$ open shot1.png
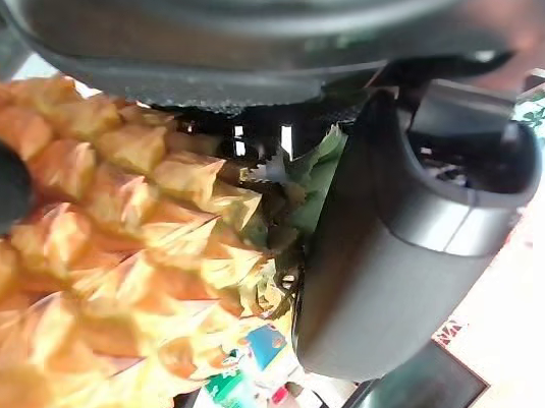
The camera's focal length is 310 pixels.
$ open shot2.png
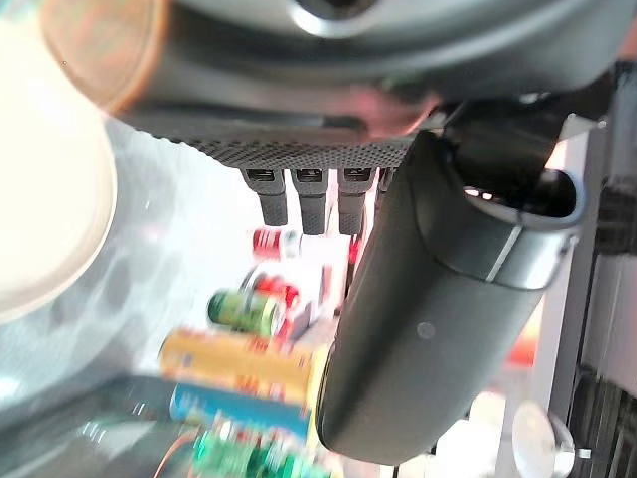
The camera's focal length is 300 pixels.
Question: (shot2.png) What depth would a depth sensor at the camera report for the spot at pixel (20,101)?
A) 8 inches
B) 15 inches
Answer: A) 8 inches

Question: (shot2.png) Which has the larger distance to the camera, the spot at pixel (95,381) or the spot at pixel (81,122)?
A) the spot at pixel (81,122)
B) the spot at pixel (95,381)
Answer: B) the spot at pixel (95,381)

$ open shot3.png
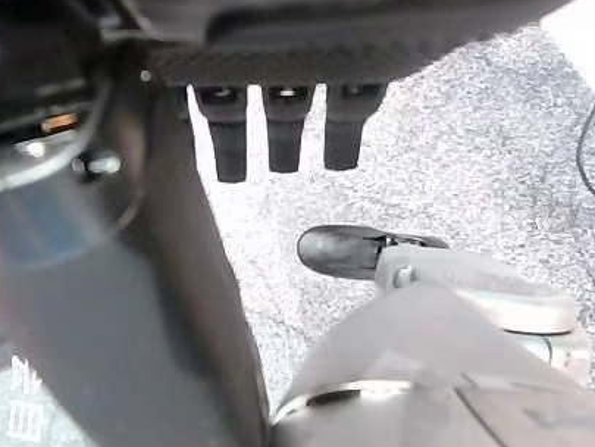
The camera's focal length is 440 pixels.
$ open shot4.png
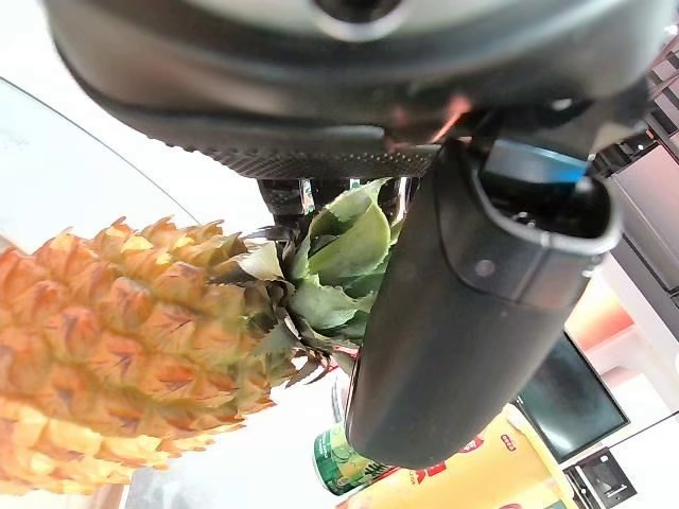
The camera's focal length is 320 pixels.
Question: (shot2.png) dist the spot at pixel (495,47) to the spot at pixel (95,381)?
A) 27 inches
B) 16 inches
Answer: B) 16 inches

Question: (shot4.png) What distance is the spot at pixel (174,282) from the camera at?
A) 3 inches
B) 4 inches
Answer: B) 4 inches

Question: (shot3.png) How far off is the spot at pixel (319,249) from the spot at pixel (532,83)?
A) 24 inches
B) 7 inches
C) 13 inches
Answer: C) 13 inches

